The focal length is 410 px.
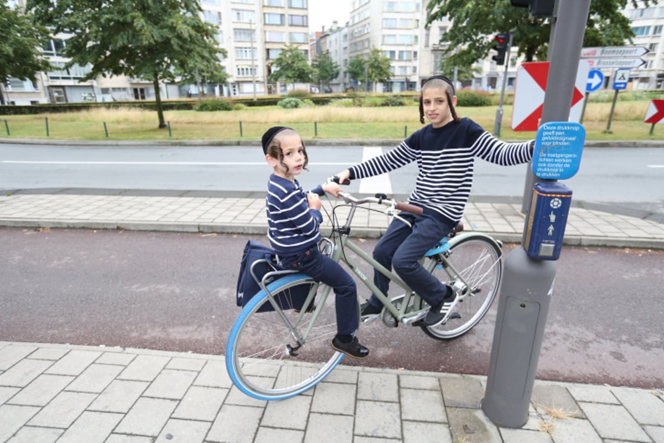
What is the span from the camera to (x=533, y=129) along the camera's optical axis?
525 cm

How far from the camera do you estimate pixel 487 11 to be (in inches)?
600

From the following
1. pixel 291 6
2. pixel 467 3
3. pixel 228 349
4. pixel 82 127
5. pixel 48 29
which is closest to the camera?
pixel 228 349

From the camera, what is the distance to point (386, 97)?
123 feet

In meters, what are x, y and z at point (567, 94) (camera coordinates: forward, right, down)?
(2.61, 1.50, -0.81)

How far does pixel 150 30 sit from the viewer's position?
15836mm

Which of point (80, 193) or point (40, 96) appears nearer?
point (80, 193)

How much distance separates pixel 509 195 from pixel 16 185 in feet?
34.2

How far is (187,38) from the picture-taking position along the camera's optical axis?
16641 millimetres

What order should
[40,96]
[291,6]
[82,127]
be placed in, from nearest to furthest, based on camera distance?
1. [82,127]
2. [40,96]
3. [291,6]

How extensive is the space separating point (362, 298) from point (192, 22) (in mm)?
17288

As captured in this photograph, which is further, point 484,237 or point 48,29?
point 48,29

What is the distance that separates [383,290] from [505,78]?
604 inches

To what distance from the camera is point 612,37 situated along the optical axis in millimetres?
15359

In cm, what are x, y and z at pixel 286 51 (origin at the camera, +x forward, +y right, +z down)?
(6081, -677, -2522)

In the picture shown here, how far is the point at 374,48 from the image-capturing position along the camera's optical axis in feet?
222

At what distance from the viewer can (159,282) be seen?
4496 mm

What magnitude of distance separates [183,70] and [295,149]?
58.3 ft

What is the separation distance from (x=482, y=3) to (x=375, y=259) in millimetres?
15814

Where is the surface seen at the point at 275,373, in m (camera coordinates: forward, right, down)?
(2.87, -0.40, 1.06)

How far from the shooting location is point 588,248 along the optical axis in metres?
5.16

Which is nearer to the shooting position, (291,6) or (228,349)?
(228,349)

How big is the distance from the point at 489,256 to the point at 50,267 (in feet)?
16.1
